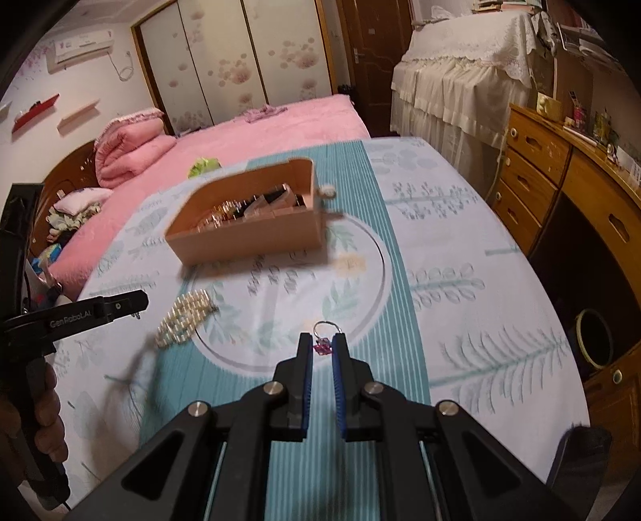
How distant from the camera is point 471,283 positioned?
7.24 inches

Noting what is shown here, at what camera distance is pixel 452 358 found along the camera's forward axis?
0.484ft

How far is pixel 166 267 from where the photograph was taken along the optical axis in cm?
26.8

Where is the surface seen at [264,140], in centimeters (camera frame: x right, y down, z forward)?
(-25.2, -60.4, 94.7)

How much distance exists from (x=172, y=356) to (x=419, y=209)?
297 millimetres

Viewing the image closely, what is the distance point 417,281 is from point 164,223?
0.399 m

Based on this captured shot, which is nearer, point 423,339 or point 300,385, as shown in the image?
point 300,385

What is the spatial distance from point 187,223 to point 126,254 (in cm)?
16.7

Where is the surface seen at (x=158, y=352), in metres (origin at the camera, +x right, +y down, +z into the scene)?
(-0.155, 0.072, 0.187)

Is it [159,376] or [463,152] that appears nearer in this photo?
[159,376]

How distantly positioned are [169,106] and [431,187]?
10.725 feet

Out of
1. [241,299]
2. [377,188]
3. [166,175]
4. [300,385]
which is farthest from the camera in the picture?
[166,175]

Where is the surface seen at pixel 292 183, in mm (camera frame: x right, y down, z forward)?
(-39, -125, 314)

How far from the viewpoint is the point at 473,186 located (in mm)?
897

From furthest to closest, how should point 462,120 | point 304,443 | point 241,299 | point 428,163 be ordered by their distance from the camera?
point 462,120, point 428,163, point 241,299, point 304,443

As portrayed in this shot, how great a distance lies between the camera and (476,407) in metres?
0.121

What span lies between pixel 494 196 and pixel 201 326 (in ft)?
3.760

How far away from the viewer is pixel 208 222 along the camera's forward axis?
0.276 meters

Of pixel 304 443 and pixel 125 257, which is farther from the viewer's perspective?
pixel 125 257

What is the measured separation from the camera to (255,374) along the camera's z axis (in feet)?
0.541

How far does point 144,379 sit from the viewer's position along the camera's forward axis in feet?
0.556

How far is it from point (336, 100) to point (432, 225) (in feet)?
5.371

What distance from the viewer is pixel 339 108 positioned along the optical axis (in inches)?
45.87
